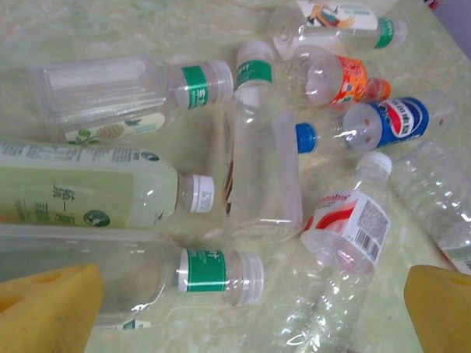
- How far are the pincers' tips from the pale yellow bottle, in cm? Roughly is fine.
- 14 centimeters.
